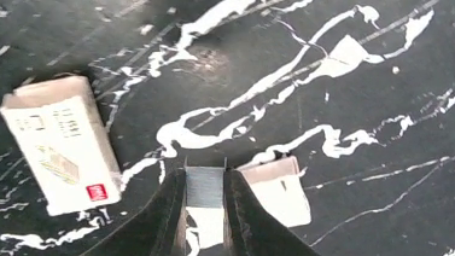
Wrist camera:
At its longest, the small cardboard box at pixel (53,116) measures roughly 5.6 centimeters.
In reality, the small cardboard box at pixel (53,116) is 3.2 centimeters wide.
